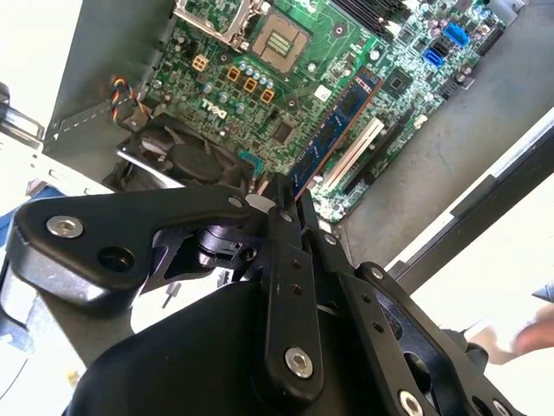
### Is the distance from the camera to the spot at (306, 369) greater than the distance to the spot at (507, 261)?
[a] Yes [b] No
b

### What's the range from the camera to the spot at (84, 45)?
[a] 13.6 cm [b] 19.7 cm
b

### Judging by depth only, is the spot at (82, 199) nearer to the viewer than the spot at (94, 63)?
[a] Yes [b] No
a

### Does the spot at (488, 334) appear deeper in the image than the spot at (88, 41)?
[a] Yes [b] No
a

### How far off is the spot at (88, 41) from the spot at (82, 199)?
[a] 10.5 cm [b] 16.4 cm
b

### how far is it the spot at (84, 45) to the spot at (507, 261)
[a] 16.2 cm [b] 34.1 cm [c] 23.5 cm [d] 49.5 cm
d

